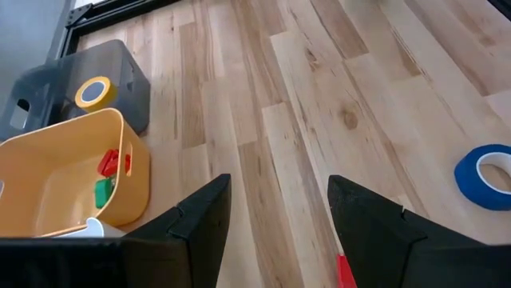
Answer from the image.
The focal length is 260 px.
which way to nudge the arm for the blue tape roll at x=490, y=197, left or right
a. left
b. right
b. right
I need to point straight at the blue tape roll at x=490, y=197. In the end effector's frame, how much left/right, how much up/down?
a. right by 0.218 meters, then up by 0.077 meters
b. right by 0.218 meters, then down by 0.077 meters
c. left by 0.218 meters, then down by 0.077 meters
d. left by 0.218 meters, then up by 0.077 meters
b. right by 0.218 meters, then down by 0.077 meters
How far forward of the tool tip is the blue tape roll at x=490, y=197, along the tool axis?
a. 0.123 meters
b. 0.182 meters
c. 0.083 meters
a. 0.123 meters
